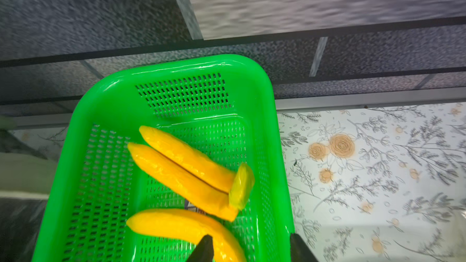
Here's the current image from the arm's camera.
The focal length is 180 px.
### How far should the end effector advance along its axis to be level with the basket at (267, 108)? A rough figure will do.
around 13 cm

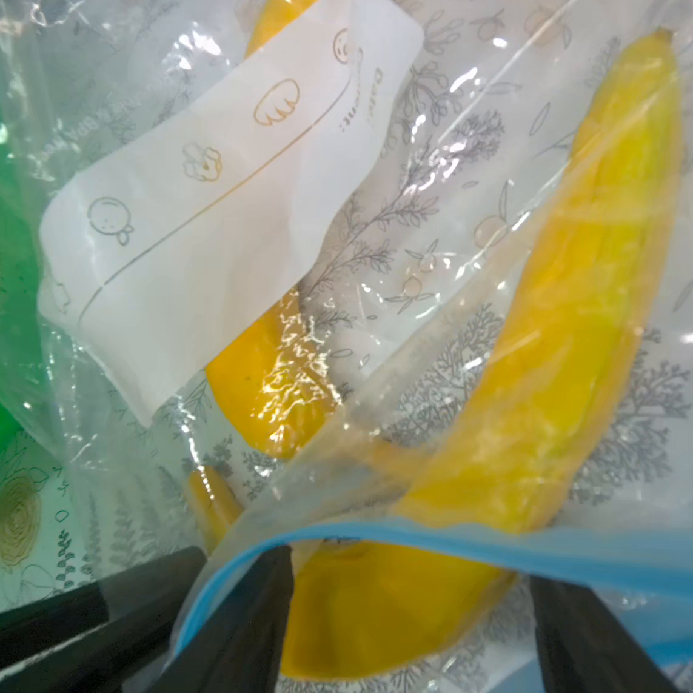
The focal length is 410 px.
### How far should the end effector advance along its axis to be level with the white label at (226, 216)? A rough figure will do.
around 6 cm

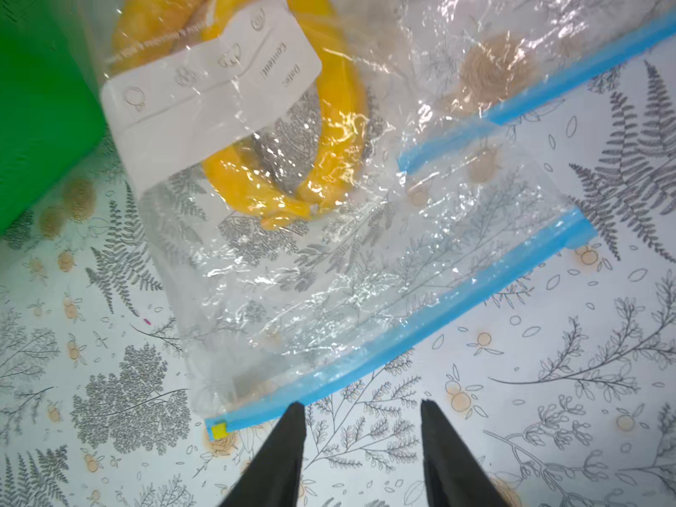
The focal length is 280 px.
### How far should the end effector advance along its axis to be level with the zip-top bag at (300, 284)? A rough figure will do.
around 12 cm

